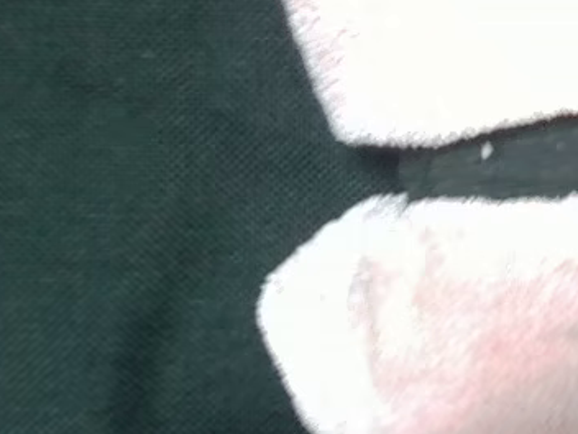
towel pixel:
x=495, y=357
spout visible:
false
